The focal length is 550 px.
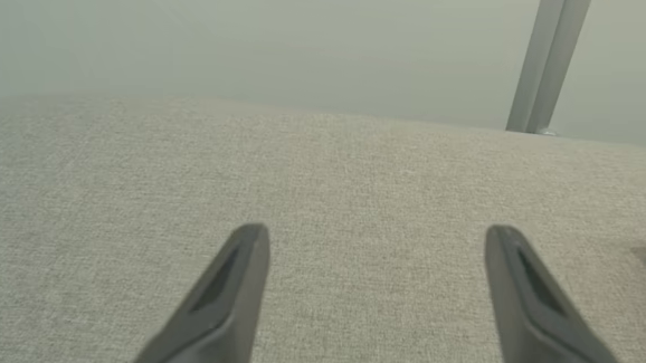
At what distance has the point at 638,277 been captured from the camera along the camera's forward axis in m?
0.293

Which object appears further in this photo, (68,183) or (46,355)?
(68,183)

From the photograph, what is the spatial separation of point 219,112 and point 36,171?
0.153 m

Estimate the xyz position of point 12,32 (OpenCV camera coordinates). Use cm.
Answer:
(-42.6, -20.5, 78.3)

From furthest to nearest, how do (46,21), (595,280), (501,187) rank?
1. (46,21)
2. (501,187)
3. (595,280)

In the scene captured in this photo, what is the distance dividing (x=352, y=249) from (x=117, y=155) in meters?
0.184

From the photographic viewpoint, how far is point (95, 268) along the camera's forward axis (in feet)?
0.918

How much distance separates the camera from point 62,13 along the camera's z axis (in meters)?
0.764

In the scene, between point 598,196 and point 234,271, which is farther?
point 598,196

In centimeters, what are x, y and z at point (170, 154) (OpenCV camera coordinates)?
(-10.4, -1.8, 38.3)

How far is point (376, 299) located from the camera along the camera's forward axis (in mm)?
267

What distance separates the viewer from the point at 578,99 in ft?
2.544

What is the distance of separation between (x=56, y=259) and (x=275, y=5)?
0.531 metres

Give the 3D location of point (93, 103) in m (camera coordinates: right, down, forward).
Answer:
(-0.192, -0.066, 0.474)

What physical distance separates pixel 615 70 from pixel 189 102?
59.7 cm

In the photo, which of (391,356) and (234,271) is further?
(391,356)

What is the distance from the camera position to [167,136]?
41.1 centimetres

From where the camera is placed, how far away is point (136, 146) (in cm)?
39.4

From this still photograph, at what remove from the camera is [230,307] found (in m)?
0.081

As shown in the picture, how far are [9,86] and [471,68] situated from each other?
665mm

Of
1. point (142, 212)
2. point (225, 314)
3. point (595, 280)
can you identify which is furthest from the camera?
point (142, 212)

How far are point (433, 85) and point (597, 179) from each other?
1.309 ft

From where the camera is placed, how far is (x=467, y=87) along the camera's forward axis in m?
0.768
